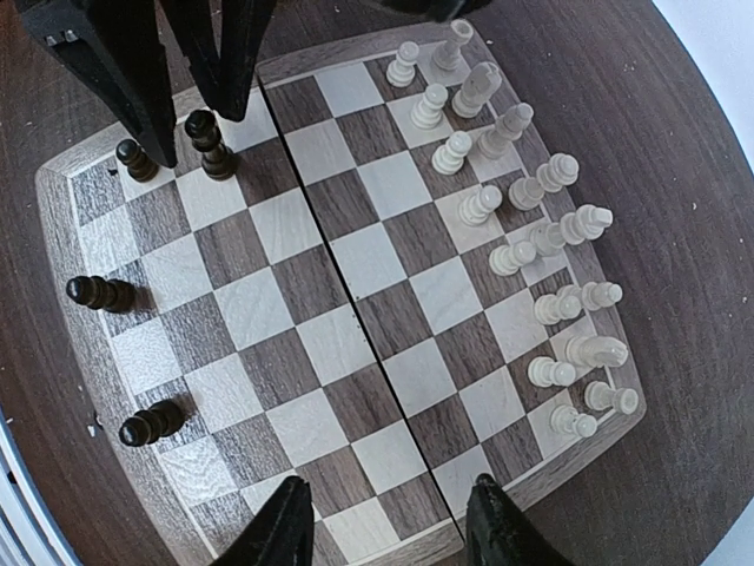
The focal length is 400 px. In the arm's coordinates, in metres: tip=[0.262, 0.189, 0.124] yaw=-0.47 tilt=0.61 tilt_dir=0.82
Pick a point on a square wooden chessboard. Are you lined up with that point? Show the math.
Square wooden chessboard: at (333, 333)
Spot straight below the gripper: (353, 428)
Gap right in the image ~ -0.009 m
Gap up in the image ~ 0.046 m
Image right, in the arm's axes = (cos(yaw), sin(yaw)) = (cos(-0.47), sin(-0.47)) = (0.892, -0.453)
Image up, in the arm's axes = (-sin(yaw), cos(yaw)) = (0.453, 0.892)
Move = gap right * image right + gap up * image up = -0.009 * (0.892, -0.453) + 0.046 * (0.453, 0.892) = (0.013, 0.045) m
Target = tip + move = (0.262, 0.189) + (0.013, 0.045) = (0.275, 0.234) m
Length of the move = sqrt(0.013**2 + 0.045**2) = 0.047 m
Lined up (within 0.02 m)? 0.047 >= 0.02, so no
